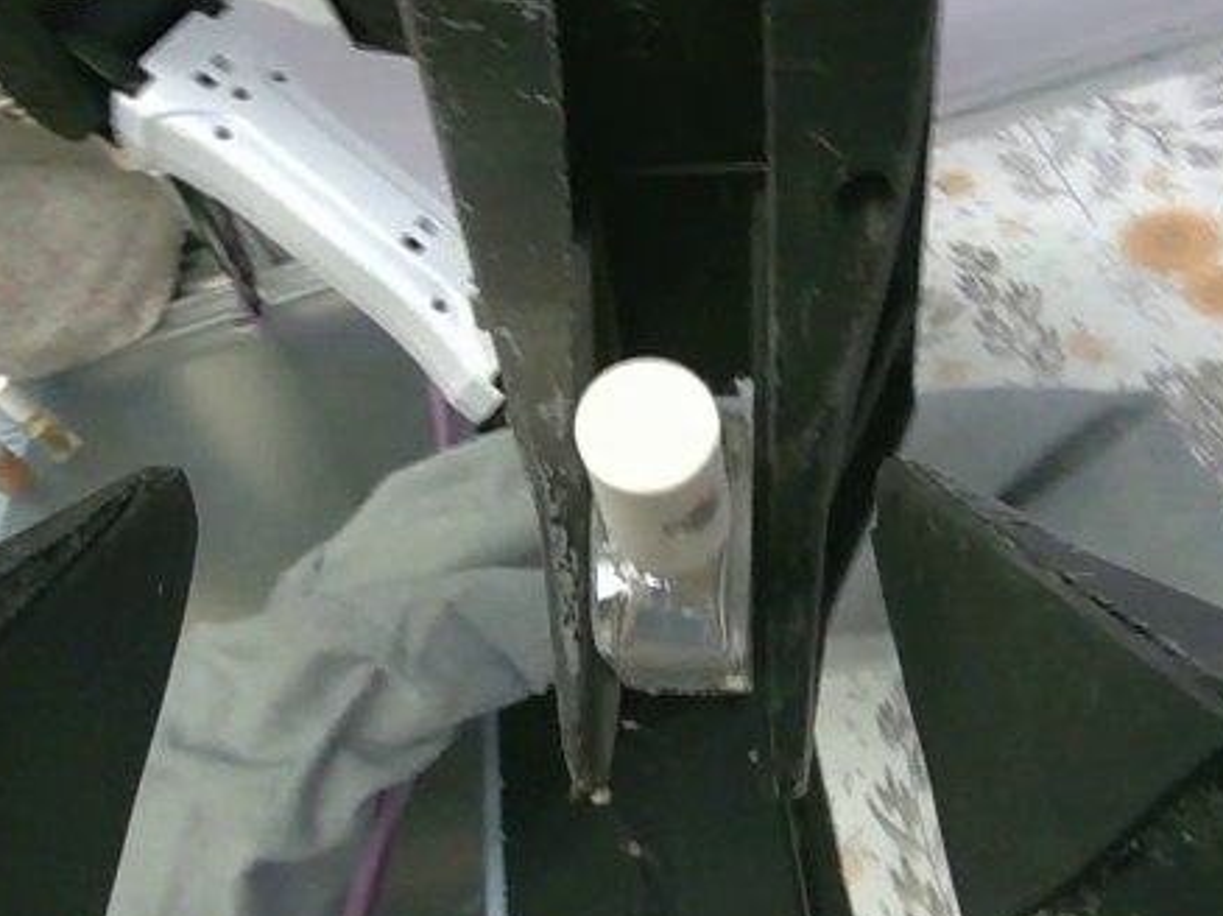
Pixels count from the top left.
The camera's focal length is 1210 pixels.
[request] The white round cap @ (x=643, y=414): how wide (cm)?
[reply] About 1.5 centimeters across.
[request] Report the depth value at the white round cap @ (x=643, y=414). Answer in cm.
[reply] I'd estimate 13.1 centimeters.
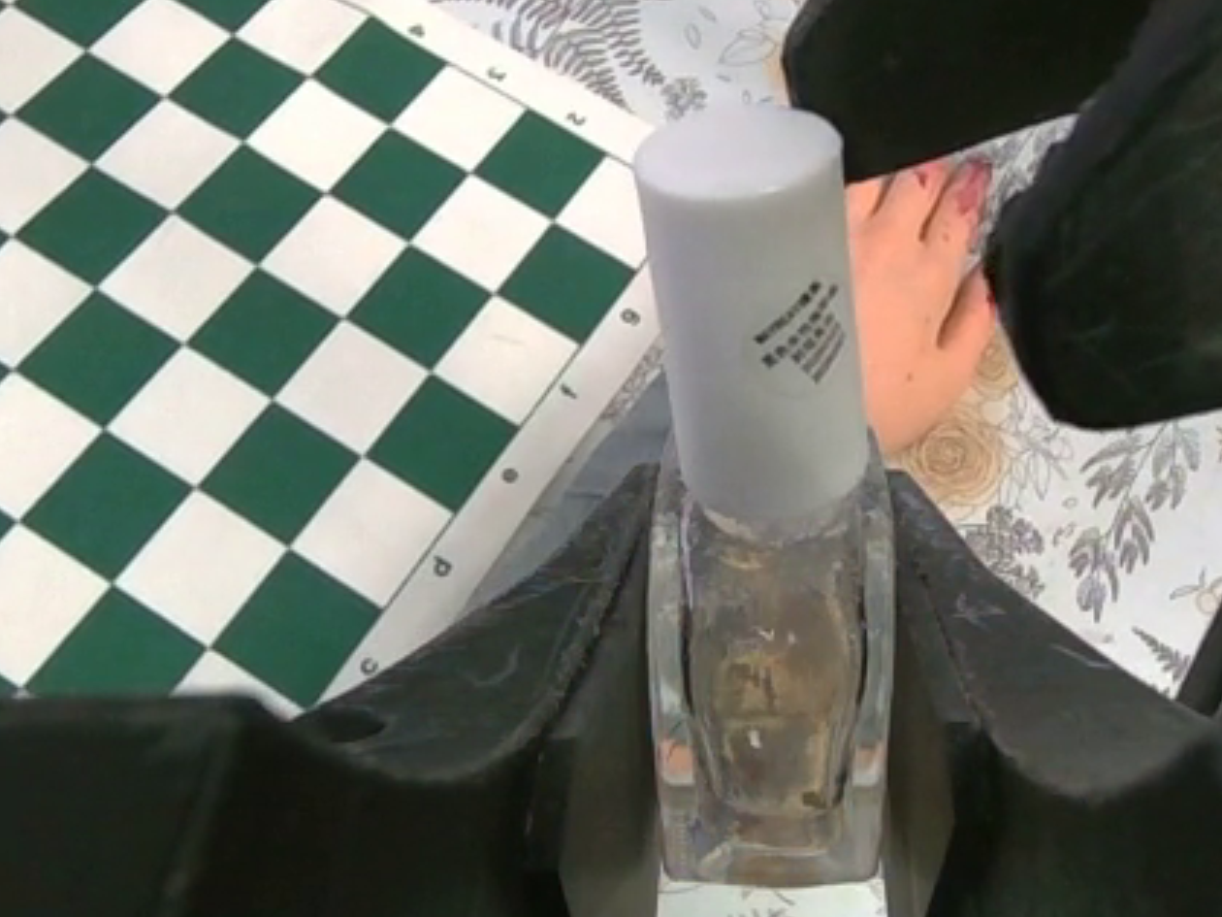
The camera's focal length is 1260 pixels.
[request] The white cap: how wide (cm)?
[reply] About 1.4 centimeters across.
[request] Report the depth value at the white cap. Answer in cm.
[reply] I'd estimate 9.0 centimeters.
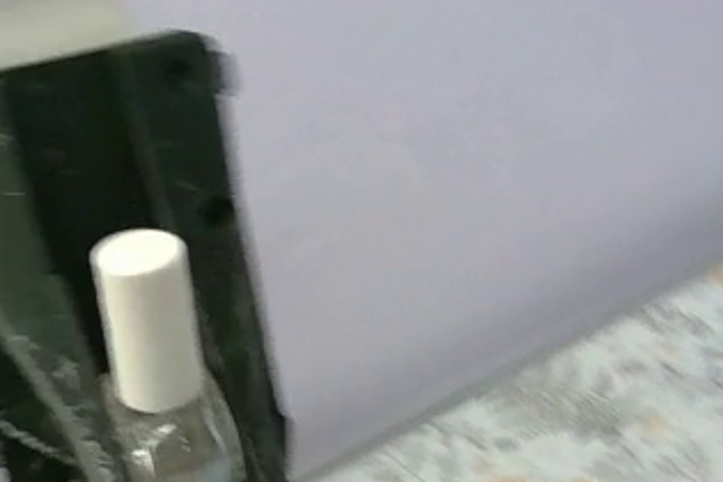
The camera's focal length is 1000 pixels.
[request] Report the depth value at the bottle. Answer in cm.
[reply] I'd estimate 18.4 centimeters.
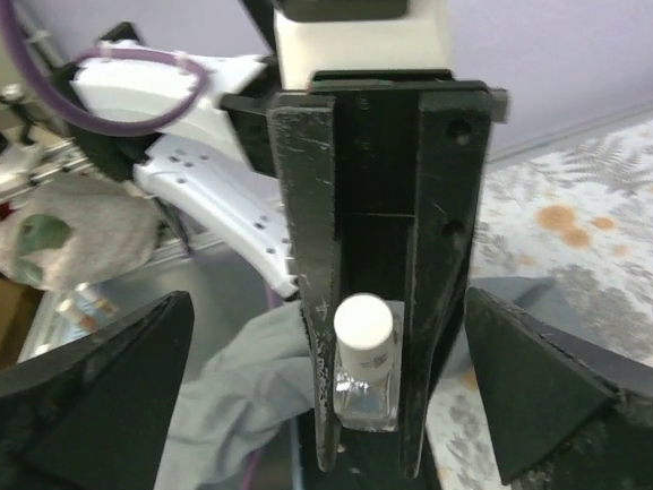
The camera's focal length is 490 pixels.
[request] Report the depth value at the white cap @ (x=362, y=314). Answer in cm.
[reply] I'd estimate 12.9 centimeters.
